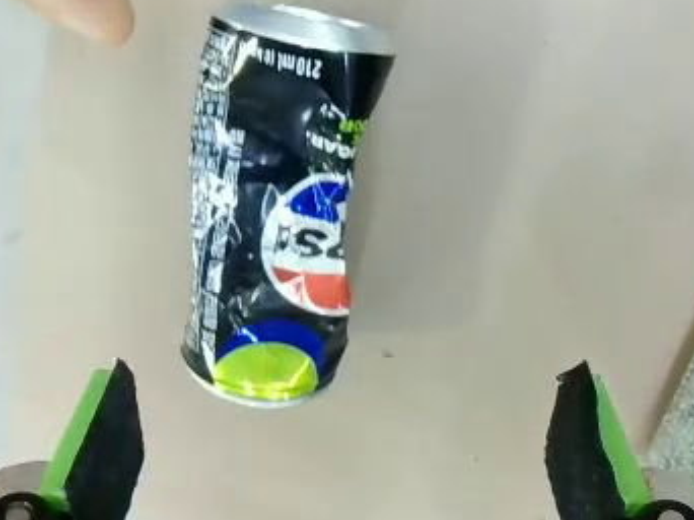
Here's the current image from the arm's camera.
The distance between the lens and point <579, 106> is two hundred sixteen millimetres.
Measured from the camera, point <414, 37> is two hundred sixteen millimetres away.
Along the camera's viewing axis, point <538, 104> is two hundred eighteen millimetres out.
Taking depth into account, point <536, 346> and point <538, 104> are eighty-three millimetres apart.
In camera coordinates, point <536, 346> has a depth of two hundred forty-seven millimetres.
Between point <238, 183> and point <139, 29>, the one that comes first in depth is point <238, 183>.
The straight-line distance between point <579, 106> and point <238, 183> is one hundred seven millimetres.
